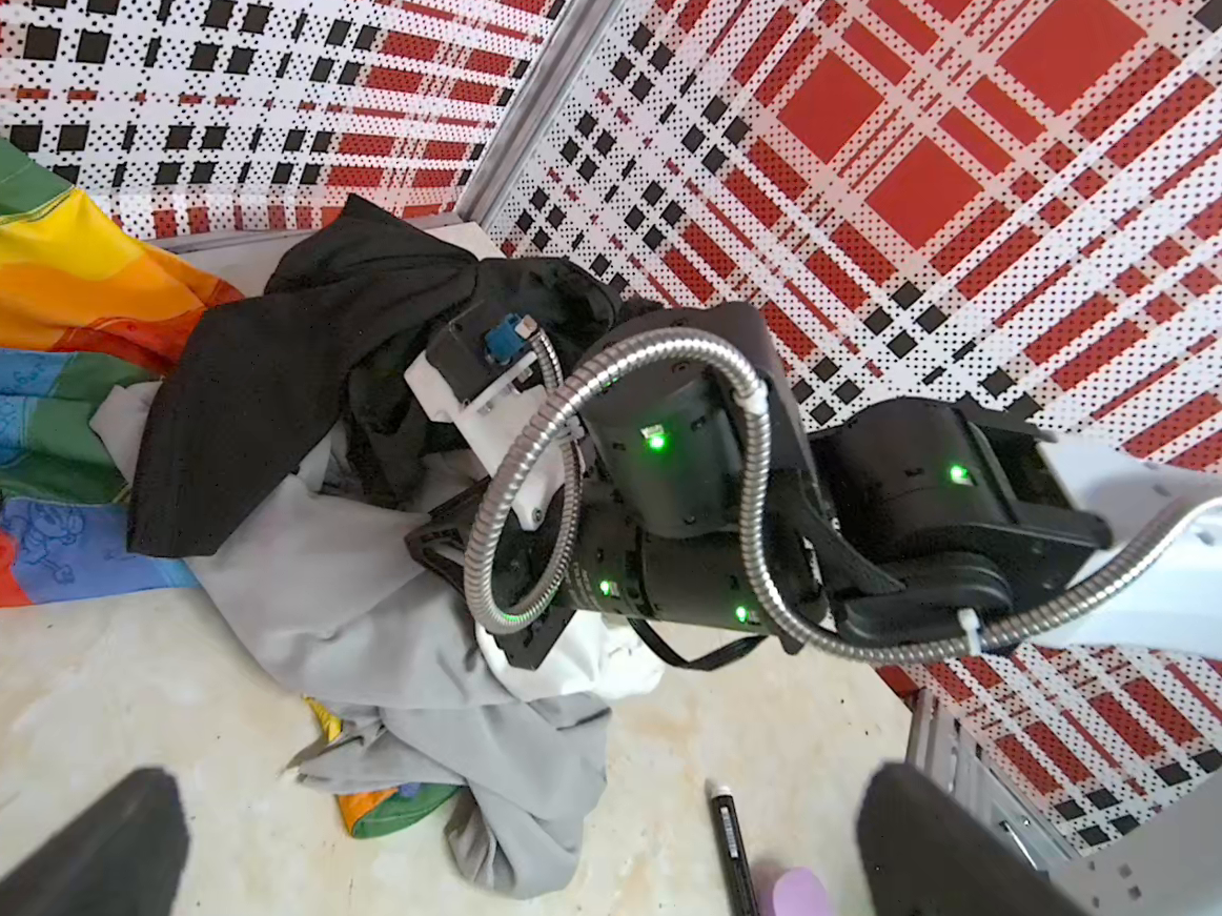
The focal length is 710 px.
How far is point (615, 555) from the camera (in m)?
0.295
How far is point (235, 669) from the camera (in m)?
0.400
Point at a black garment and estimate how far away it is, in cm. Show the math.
Position in the image: (300, 355)
Edges: (131, 550), (484, 259)
Span in the image = √((484 − 131)² + (550 − 259)²) = 457 px
True span ≈ 25.8 cm
Distance = focal length × true span / span in the image = 710 × 25.8 / 457 = 40.1 cm
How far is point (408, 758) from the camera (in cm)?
38.7
